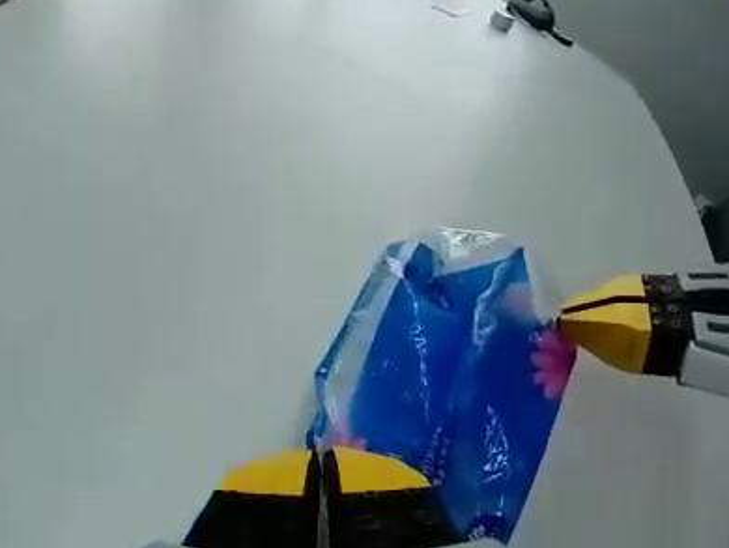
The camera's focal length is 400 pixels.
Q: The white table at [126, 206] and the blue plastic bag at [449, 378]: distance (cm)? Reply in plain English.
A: It's about 18.6 centimetres.
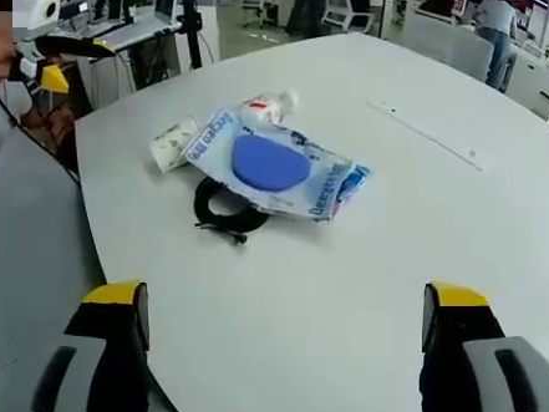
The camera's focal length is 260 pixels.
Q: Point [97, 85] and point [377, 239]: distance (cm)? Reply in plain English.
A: It's about 197.7 centimetres.
